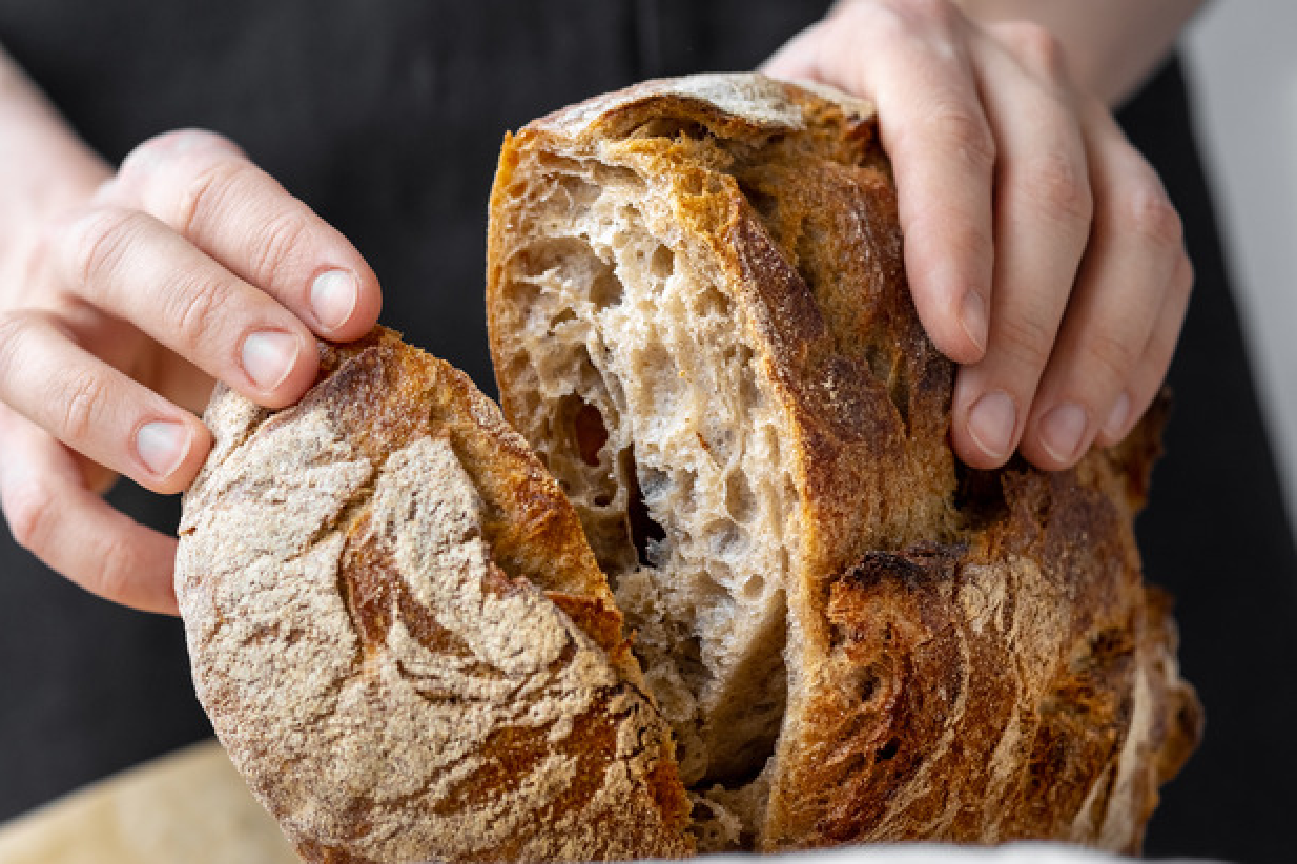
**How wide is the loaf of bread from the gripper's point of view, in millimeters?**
Approximately 167 mm

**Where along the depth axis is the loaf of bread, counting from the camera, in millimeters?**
Approximately 480 mm

